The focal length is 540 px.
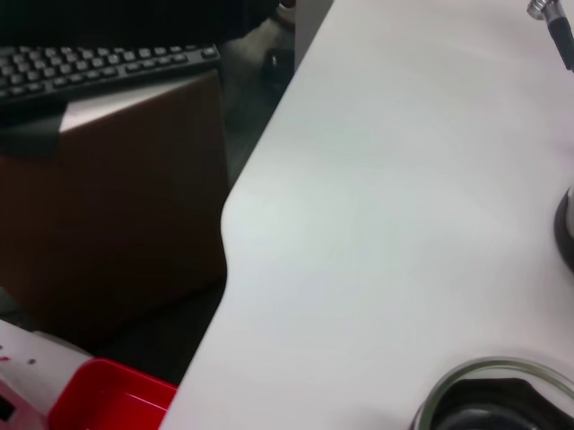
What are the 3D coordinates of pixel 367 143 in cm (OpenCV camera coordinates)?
(4.7, -4.6, 34.1)

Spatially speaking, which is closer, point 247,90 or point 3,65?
point 3,65

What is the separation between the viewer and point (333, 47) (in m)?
0.394

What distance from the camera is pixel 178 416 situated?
24.7 cm

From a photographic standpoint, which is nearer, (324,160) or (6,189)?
(324,160)

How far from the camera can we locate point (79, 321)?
2.906 feet

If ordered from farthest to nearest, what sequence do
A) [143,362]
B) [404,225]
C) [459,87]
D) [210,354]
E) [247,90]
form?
[247,90] > [143,362] > [459,87] > [404,225] > [210,354]

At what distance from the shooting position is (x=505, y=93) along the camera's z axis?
0.367 metres

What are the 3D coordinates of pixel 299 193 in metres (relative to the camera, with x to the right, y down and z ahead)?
(0.004, -0.014, 0.319)

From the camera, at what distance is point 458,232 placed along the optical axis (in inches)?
11.98

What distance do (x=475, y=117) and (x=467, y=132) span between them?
0.58 inches

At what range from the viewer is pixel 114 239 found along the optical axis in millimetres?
788

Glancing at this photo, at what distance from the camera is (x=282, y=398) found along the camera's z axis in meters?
0.252

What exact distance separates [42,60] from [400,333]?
0.555 meters

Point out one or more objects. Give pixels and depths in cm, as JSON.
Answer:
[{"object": "brown box", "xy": [116, 189], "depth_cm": 71.9}]

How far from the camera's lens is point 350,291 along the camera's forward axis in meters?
0.283

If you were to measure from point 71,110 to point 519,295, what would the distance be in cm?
52.8

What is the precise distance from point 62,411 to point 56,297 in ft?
0.695
